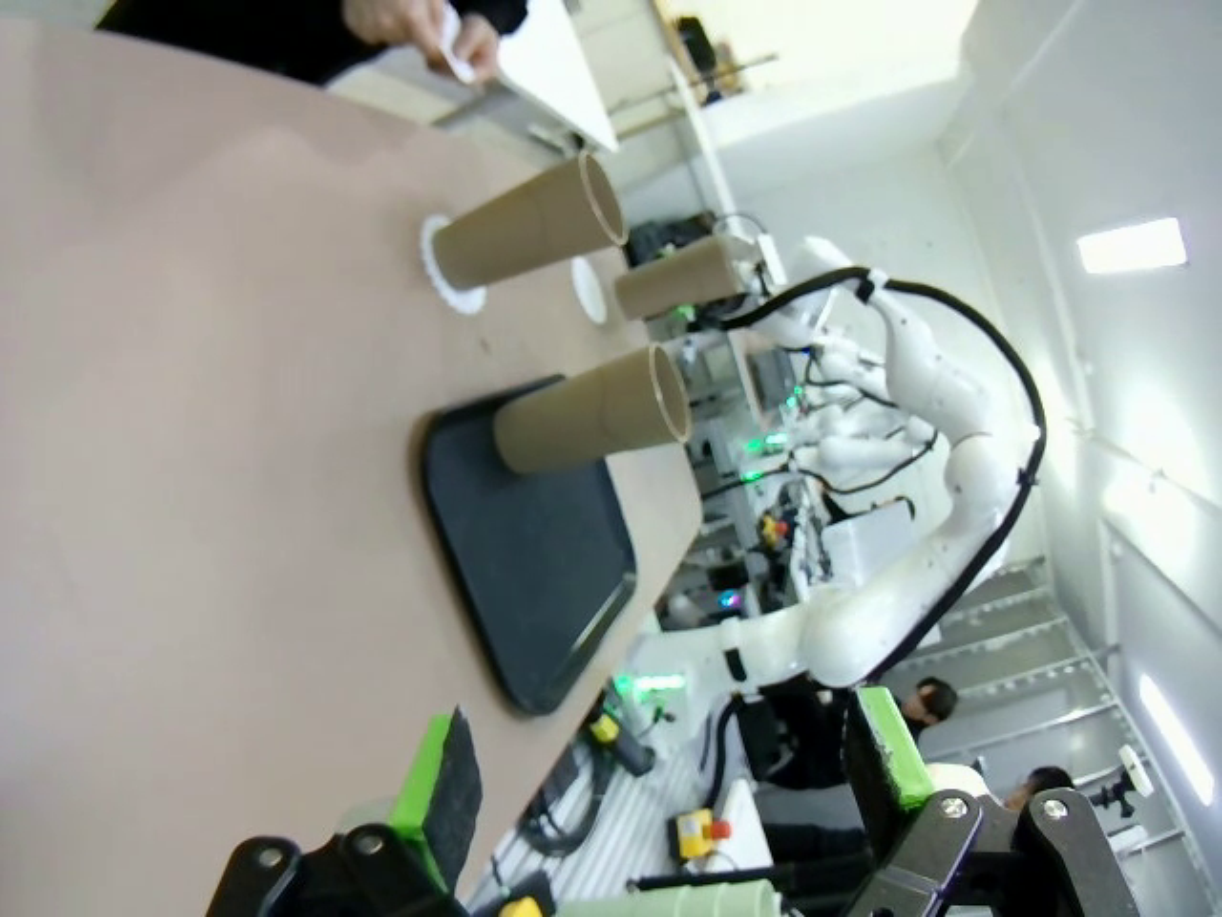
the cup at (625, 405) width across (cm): 7.1
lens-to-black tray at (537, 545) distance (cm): 63.6
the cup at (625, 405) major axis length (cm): 17.2
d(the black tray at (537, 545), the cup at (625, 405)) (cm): 16.5
